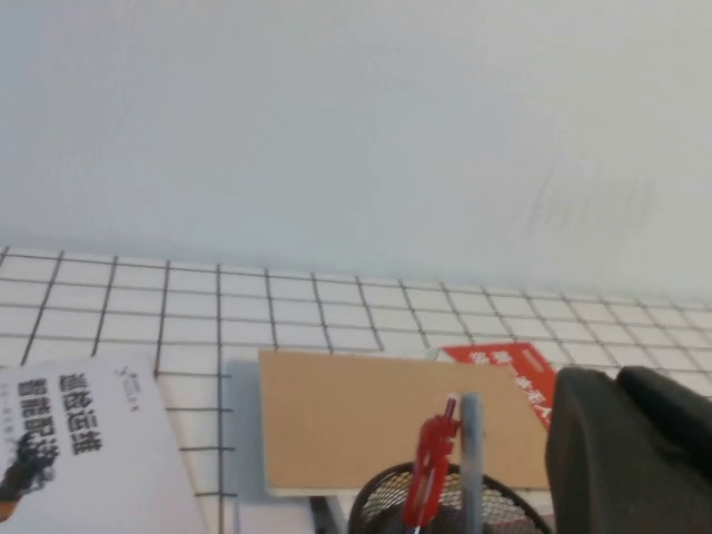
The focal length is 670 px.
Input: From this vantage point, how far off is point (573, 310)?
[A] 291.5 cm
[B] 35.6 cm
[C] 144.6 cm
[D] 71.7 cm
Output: [D] 71.7 cm
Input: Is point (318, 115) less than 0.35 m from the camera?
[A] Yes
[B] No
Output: [B] No
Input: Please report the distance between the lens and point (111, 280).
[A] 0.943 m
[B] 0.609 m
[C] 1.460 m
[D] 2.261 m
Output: [B] 0.609 m
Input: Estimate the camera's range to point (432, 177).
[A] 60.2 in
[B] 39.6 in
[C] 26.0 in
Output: [C] 26.0 in
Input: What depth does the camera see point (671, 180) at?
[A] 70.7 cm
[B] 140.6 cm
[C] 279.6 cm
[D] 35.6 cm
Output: [A] 70.7 cm
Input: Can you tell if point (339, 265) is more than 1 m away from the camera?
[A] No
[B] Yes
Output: [A] No
